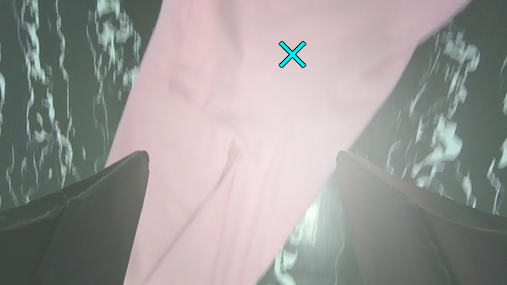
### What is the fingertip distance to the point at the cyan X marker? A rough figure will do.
about 186mm

